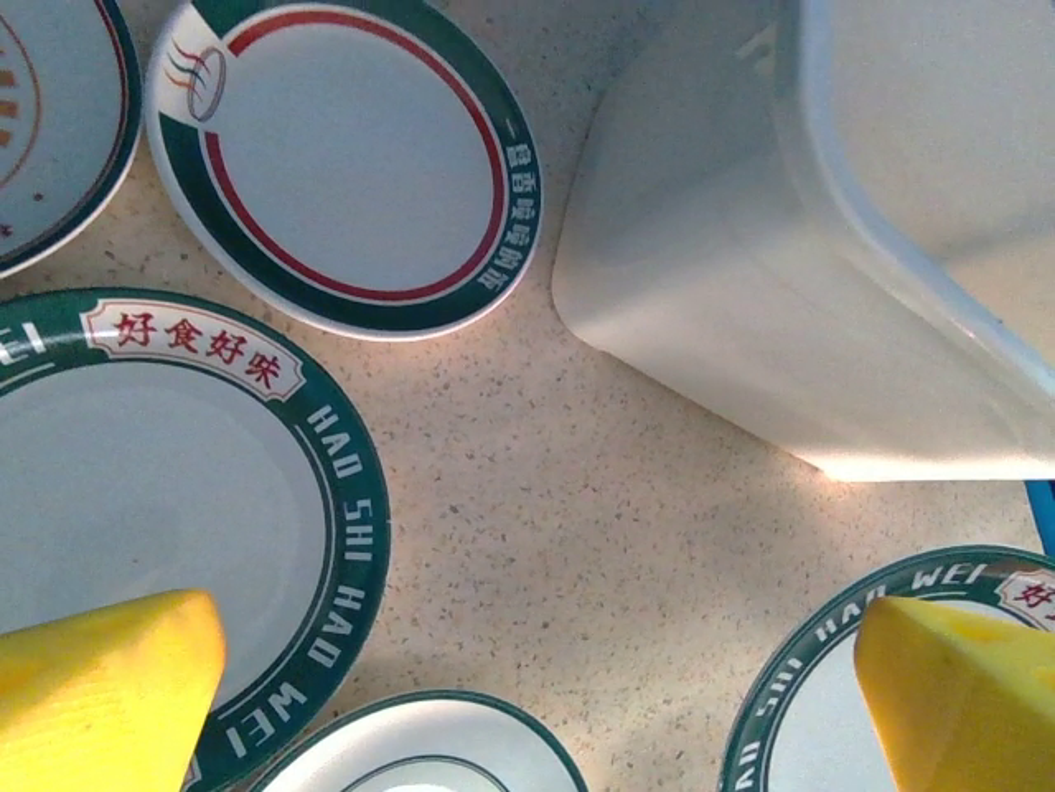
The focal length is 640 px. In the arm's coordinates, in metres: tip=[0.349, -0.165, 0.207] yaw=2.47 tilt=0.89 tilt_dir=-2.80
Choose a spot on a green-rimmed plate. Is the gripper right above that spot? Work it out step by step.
Green-rimmed plate: pixel (71, 86)
Where the gripper would land: (276, 584)
Error right in the picture ≈ -0.092 m
Error up in the picture ≈ 0.182 m
Picture right, in the arm's axes = (cos(yaw), sin(yaw)) = (cos(2.47), sin(2.47)) = (-0.783, 0.622)
Picture up, in the arm's axes = (-sin(yaw), cos(yaw)) = (-0.622, -0.783)
Move = error right · picture right + error up · picture up = -0.092 · (-0.783, 0.622) + 0.182 · (-0.622, -0.783) = (-0.041, -0.200) m
Goal = tip + move = (0.349, -0.165) + (-0.041, -0.200) = (0.308, -0.365) m
Length of the move = √((-0.041)² + (-0.200)²) = 0.204 m
Lined up (within 0.02 m)? 0.204 ≥ 0.02, so no
